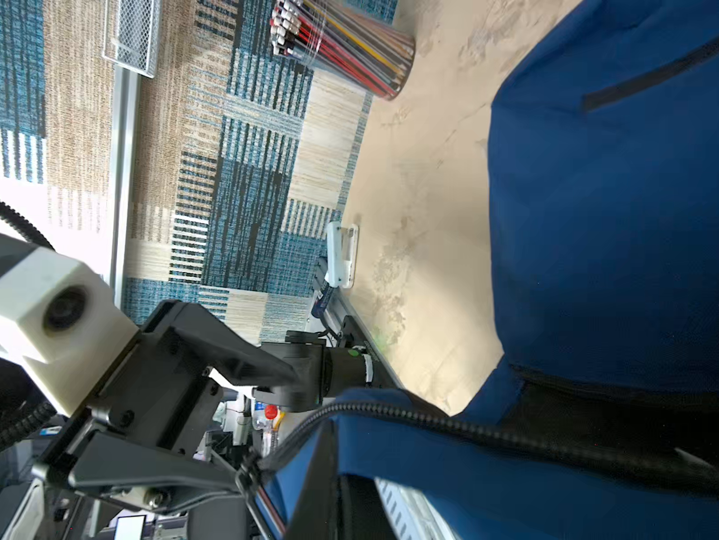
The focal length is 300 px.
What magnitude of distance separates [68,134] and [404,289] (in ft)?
1.90

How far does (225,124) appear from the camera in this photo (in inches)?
21.14

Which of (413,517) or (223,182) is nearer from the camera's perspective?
(413,517)

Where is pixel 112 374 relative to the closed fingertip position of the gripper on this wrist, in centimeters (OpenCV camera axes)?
(-13.2, 0.6, 6.8)

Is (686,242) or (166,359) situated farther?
(166,359)

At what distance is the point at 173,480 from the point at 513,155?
0.834 feet

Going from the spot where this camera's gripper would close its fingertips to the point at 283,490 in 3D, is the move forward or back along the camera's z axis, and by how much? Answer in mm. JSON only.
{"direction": "forward", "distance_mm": 25}

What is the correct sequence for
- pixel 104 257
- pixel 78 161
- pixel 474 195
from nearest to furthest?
pixel 474 195
pixel 78 161
pixel 104 257

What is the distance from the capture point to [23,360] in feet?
0.38

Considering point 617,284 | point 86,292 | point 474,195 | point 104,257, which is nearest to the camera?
point 86,292

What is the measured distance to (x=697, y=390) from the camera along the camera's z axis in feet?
0.48

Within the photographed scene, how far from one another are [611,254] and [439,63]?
1.044 feet

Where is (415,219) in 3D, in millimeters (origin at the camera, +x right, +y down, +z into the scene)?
(68, -59, 384)

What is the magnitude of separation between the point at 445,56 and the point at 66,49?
550mm

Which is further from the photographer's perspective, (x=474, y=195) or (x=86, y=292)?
(x=474, y=195)

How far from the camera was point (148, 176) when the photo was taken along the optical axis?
0.52m

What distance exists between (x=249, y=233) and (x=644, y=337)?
0.60m

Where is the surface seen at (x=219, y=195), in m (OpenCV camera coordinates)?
(-0.276, -0.137, 0.575)

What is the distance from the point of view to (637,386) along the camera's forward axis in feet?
0.54

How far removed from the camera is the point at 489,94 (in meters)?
0.30

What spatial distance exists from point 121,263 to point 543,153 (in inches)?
25.43

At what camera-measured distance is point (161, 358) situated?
0.17 m

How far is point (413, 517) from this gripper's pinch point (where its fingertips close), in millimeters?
295

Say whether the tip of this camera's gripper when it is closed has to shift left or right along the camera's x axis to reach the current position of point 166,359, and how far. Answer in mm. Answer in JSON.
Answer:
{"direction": "left", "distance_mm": 110}

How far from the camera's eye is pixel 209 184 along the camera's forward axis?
1.845ft

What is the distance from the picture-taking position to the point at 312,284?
71.6cm

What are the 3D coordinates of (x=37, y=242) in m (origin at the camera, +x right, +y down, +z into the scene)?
(-0.135, -0.011, 0.118)
